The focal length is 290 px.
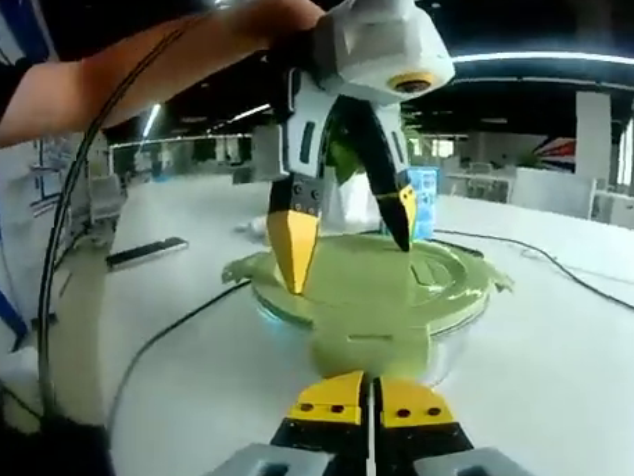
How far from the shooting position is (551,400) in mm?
130

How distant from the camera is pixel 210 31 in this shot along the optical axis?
7.21 inches

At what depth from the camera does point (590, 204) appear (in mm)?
905

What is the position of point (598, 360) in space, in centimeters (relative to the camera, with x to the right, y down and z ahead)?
(23.0, 10.9, 14.5)

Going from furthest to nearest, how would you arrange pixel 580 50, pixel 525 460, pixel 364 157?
pixel 580 50 → pixel 364 157 → pixel 525 460

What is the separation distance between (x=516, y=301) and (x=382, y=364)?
0.813ft

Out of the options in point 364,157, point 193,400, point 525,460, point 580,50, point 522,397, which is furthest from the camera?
point 580,50

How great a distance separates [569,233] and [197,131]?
576.6 cm

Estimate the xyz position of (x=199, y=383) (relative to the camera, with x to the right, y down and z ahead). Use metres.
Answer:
(-0.094, 0.107, 0.190)

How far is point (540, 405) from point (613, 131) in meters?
5.75

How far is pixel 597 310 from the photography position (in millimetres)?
213

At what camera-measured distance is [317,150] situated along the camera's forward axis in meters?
0.17

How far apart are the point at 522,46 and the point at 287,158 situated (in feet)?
13.67

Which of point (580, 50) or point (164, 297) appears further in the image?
point (580, 50)

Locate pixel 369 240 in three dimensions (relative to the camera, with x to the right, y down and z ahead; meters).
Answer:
(0.048, 0.003, 0.268)

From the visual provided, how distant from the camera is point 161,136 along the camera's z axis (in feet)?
15.67

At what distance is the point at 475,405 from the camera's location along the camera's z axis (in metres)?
0.15

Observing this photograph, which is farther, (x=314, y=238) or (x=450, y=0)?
(x=450, y=0)

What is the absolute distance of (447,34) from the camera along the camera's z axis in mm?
2740

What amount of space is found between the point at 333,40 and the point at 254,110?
226.03 inches

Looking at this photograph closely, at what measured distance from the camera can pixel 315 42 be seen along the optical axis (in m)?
0.16

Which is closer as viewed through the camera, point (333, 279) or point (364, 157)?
point (333, 279)

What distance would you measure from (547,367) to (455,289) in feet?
0.39
